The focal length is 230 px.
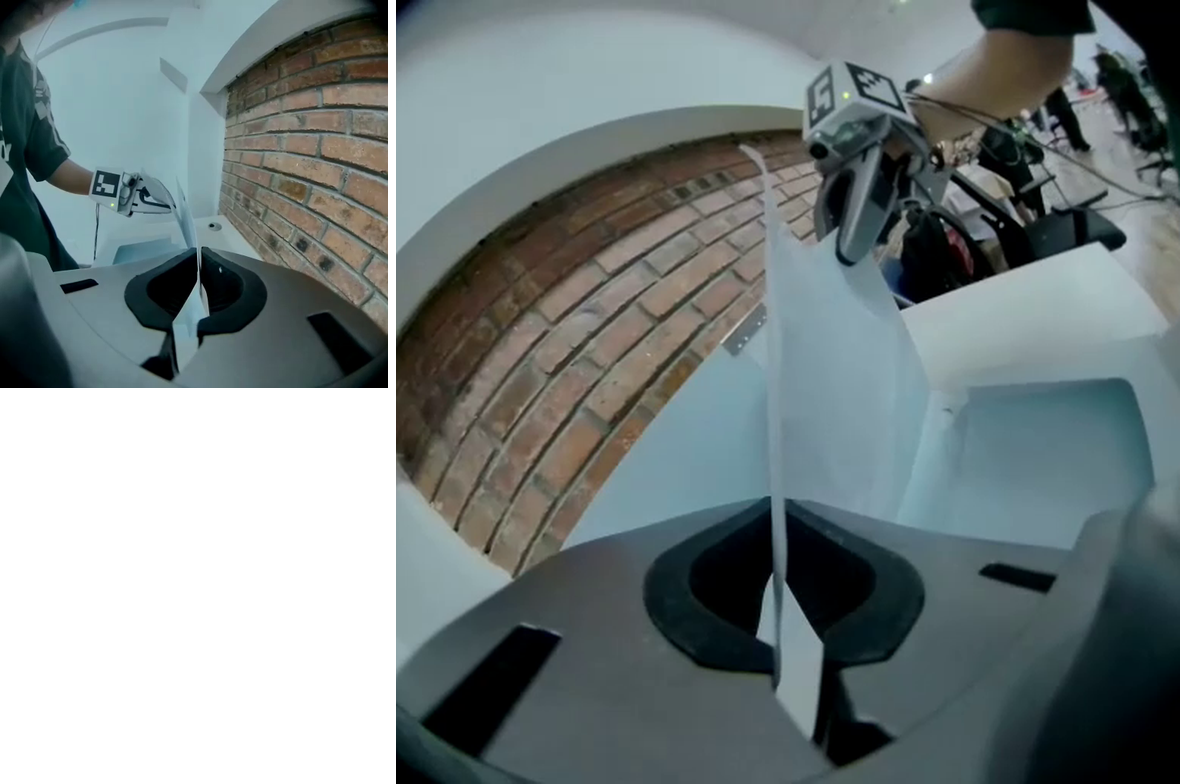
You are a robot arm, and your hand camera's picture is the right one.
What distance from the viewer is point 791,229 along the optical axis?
0.541 metres

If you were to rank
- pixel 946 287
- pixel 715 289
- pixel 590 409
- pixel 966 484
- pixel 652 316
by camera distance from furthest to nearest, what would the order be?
pixel 946 287, pixel 715 289, pixel 652 316, pixel 590 409, pixel 966 484

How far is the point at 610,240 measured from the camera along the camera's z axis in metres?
0.290

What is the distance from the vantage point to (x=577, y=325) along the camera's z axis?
259 mm

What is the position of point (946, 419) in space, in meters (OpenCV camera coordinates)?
(0.212, 0.036, 0.279)

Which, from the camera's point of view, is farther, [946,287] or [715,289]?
[946,287]

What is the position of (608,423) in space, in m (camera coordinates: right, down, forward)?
(-0.257, 0.046, 0.275)

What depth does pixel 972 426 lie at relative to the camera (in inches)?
9.60

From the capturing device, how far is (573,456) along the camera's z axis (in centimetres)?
23.8

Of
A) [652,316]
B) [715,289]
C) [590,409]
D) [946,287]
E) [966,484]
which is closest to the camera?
[966,484]

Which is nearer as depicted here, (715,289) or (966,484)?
(966,484)

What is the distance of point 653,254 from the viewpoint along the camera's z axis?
33.5cm

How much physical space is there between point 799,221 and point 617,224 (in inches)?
18.30

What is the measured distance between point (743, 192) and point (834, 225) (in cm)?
46.8

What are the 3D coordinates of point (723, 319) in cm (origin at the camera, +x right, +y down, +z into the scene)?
(-11.8, -13.4, 40.2)

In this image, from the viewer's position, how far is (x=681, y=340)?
35.4cm

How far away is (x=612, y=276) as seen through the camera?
0.961ft

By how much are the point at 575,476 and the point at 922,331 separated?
64.5 centimetres

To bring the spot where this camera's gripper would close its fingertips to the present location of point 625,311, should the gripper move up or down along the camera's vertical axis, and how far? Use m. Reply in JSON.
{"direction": "up", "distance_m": 0.181}

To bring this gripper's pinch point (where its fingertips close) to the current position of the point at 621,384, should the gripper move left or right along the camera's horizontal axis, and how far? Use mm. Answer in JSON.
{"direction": "left", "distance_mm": 243}

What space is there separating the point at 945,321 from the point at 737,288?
40.7 centimetres

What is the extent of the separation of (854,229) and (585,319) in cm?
37.4

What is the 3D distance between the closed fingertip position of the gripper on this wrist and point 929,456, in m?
0.237

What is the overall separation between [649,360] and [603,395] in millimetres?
87

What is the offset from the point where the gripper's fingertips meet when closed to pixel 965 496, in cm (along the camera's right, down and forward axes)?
(19.0, 5.7, 9.3)

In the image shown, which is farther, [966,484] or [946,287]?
[946,287]

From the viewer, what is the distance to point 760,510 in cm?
9.2
